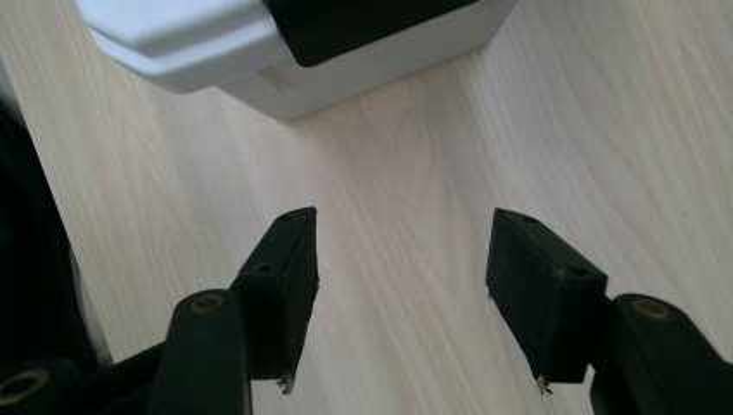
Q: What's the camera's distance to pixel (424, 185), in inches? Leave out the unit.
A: 9.6
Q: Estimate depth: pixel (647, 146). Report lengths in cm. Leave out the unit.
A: 23.5
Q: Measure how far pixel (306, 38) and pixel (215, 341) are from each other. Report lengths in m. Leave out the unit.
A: 0.091
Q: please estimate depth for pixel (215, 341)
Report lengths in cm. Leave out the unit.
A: 5.7
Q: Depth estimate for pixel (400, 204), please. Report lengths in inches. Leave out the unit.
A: 9.7
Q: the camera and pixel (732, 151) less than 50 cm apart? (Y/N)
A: Y
